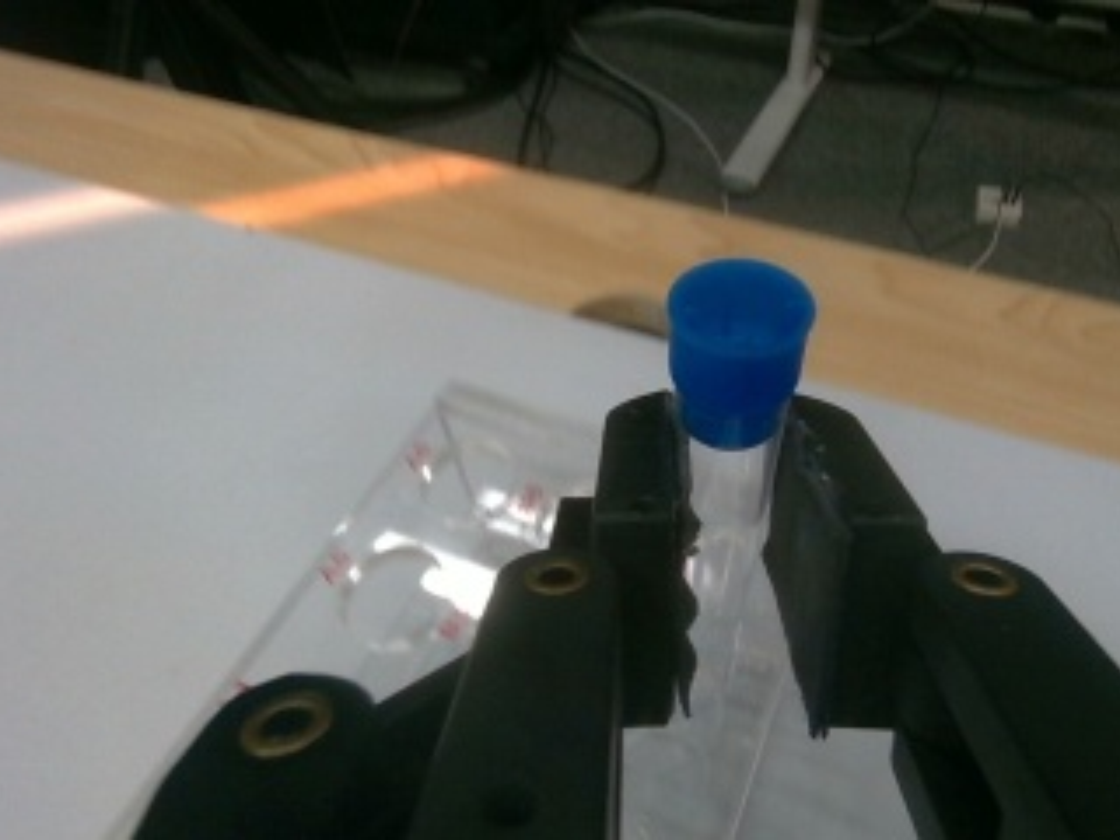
[request] What's the minimum gripper opening that fits around the blue cap @ (740,306)?
[reply] 1.2 centimetres
[request] How long is it, the blue cap @ (740,306)?
[reply] 1.9 centimetres
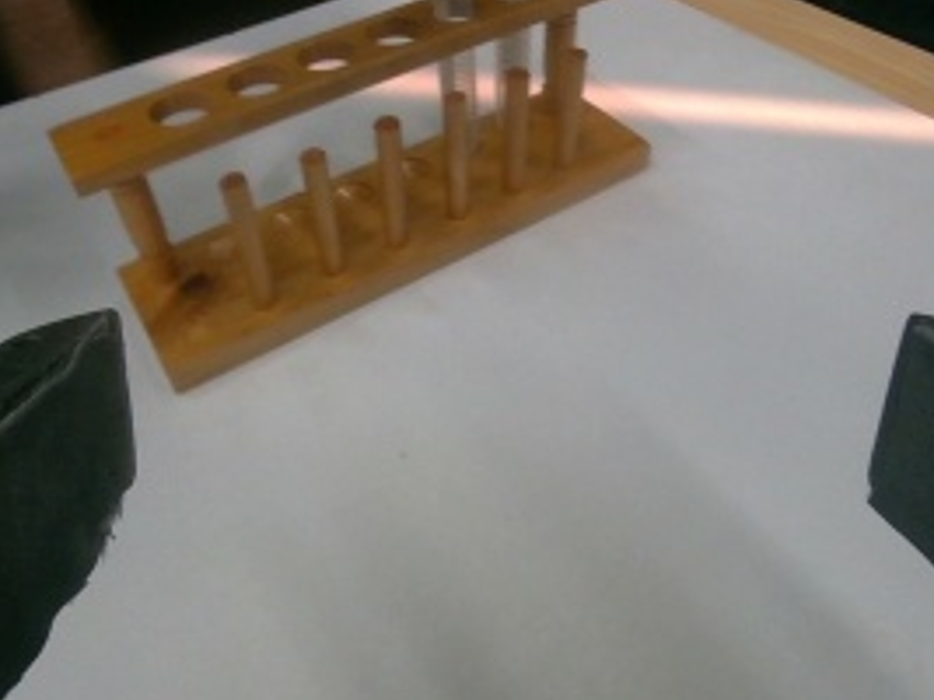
[request] What's the minimum gripper opening that fits around the wooden rack @ (239,288)?
[reply] 10.4 centimetres
[request] How long is it, the wooden rack @ (239,288)?
[reply] 19.8 centimetres
